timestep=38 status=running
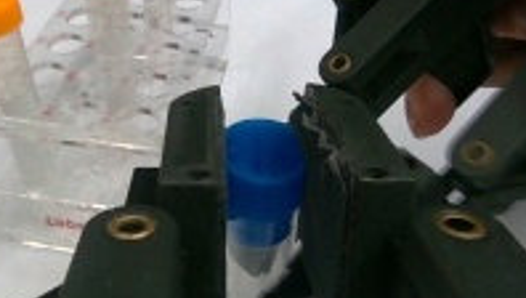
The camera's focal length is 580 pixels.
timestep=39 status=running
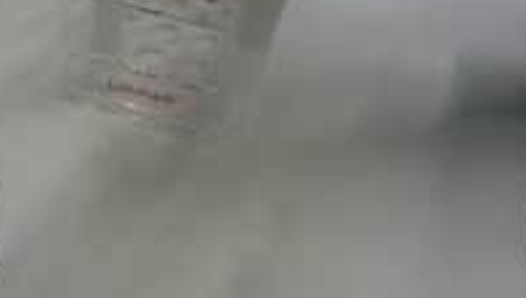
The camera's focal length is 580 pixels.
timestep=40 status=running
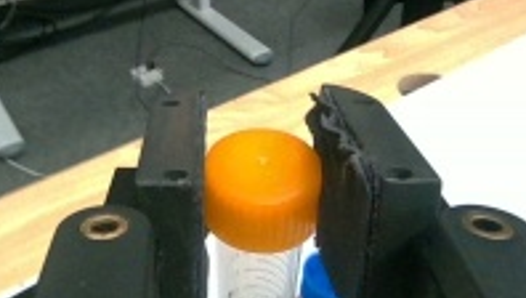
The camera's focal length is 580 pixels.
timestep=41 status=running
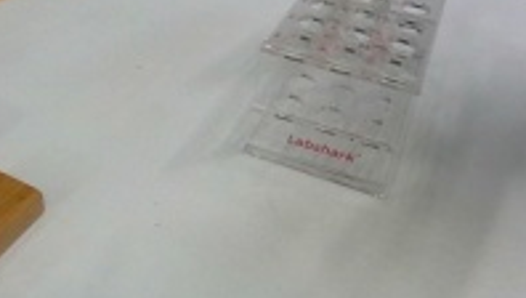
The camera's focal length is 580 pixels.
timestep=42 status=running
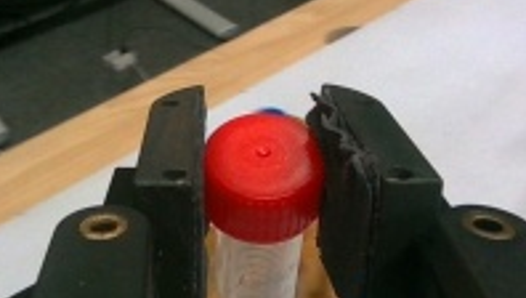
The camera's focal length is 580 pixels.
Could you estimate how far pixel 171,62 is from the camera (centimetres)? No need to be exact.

around 165 cm

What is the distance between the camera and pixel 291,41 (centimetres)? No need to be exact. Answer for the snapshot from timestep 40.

around 175 cm

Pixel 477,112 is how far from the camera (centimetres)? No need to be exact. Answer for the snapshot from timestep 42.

around 45 cm

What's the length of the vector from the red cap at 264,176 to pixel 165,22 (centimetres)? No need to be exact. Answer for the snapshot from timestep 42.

around 181 cm

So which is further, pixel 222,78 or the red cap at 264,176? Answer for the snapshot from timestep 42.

pixel 222,78

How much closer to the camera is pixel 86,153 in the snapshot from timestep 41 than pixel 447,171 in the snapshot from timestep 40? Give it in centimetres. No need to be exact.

7 cm

